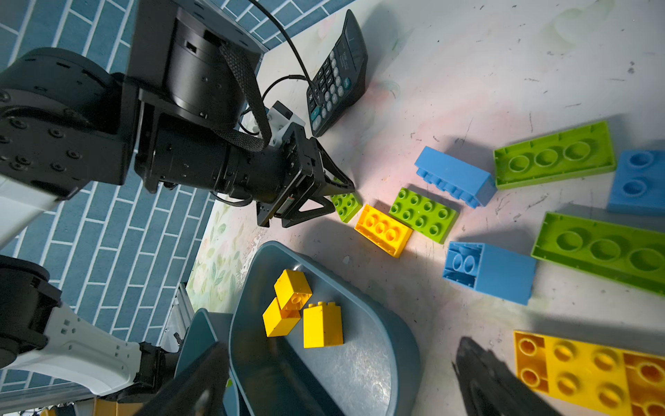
[request] Which side of the lime green brick at [573, 153] do I nudge, right or left, so it ends up farther from the middle of the image?
[reply] Left.
[request] If I nudge the blue lego at [458, 178] horizontally to increase its separation from the gripper, does it move left or right?
[reply] Right.
[request] A lid slides in horizontally and hides the lime green brick at [573, 153] only after hiding the yellow brick at [322, 317]. From which side of the image does it enter: left or right?
[reply] Left.
[request] Suppose the yellow brick at [322, 317] gets carried past the blue lego at [458, 178] to its far side. Would it go right or left across the image?
[reply] Right.
[request] A shout from the camera bounces off each object. Which of the lime green brick at [573, 153] or the yellow brick at [322, 317] sends its echo back quicker?
[reply] The lime green brick.
[request] Reading the image line by line, starting at the top like a page of text, which of the yellow brick at [322, 317] or the lime green brick at [573, 153] comes earlier?
[reply] The lime green brick.
